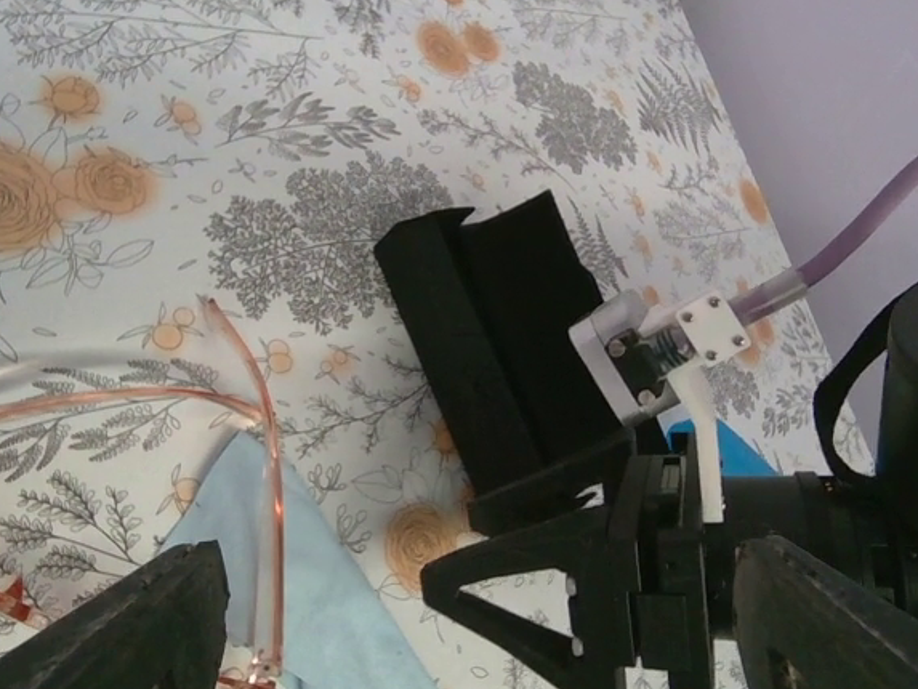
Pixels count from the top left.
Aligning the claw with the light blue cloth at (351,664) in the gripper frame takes 4.9 cm left and 16.7 cm down.
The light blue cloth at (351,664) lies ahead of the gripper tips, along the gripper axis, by 12.1 cm.
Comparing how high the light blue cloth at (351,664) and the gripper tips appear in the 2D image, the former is lower.
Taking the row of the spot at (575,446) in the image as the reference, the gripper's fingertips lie below it.
